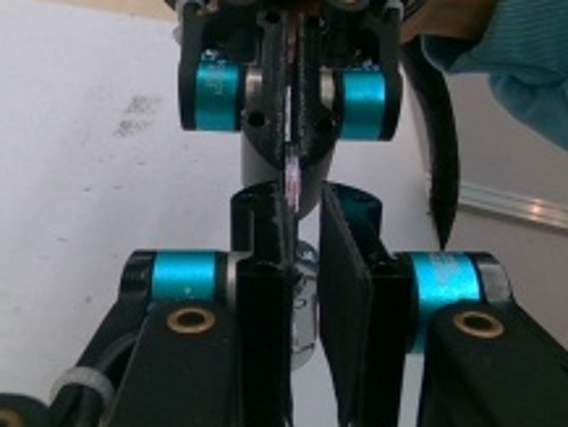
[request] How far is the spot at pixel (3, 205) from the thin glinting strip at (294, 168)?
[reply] 26.9 cm
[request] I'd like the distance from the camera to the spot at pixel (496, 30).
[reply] 23.2 cm
